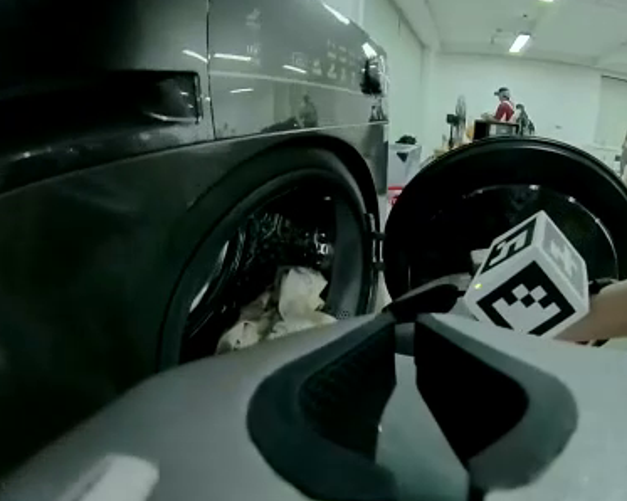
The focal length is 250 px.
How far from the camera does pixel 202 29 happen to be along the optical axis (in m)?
0.118

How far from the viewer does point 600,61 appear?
1.832 meters

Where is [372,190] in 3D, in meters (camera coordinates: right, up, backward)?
(0.097, 0.101, -0.419)

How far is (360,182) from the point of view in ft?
1.257

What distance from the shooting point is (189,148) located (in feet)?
0.469

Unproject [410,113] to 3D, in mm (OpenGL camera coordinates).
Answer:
(1520, 2271, -3571)

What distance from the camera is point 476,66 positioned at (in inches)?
134.28

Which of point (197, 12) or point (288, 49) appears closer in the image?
point (197, 12)

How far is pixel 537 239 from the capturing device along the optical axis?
0.395 ft

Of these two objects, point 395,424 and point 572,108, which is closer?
point 395,424

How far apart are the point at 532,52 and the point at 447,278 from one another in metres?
5.953

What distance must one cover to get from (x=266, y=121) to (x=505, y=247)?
0.207 meters

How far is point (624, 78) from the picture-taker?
172.2cm

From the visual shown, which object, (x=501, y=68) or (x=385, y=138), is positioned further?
(x=501, y=68)

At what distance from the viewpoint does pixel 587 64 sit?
82.28 inches

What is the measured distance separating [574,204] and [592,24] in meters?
4.508

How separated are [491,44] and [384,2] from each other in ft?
9.970
